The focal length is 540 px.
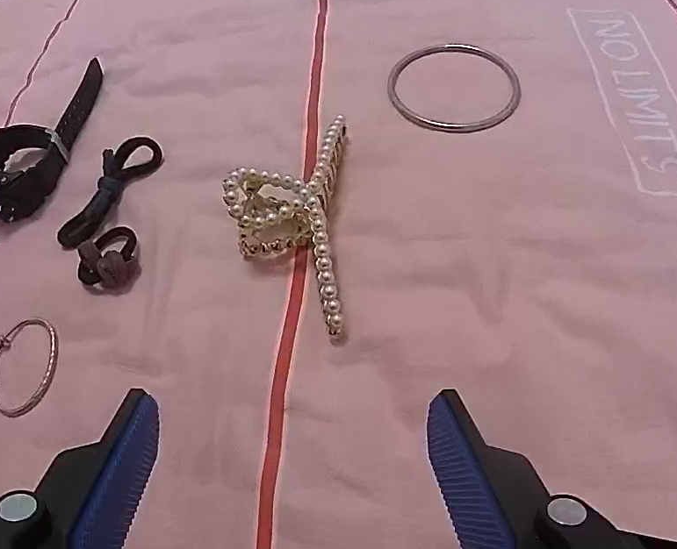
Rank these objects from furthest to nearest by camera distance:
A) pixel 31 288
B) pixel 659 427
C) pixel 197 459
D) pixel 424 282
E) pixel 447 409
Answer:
pixel 31 288, pixel 424 282, pixel 197 459, pixel 659 427, pixel 447 409

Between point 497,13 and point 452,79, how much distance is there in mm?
74

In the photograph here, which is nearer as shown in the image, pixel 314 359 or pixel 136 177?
pixel 314 359

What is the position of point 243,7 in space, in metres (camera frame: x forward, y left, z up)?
(0.360, 0.067, 0.198)

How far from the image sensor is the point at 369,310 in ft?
0.73

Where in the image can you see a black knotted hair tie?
(108, 195)

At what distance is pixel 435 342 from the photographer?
20.9 centimetres

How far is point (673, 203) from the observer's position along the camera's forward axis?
0.22 m

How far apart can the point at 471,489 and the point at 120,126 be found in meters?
0.31

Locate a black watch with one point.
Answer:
(18, 164)

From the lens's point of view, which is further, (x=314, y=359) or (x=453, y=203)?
(x=453, y=203)

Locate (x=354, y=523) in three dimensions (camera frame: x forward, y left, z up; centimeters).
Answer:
(17.9, -0.7, -8.9)

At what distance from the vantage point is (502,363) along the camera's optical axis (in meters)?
0.20

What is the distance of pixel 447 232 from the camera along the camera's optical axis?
0.23 m

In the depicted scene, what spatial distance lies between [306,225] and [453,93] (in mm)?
114

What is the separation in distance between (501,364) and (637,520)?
0.268ft

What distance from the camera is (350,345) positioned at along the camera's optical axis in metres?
0.22

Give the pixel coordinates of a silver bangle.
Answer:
(456,89)

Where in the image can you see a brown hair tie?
(108, 260)

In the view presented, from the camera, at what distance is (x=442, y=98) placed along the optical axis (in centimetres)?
27.5

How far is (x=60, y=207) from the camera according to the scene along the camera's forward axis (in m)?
0.30

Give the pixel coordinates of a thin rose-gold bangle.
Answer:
[23,355]
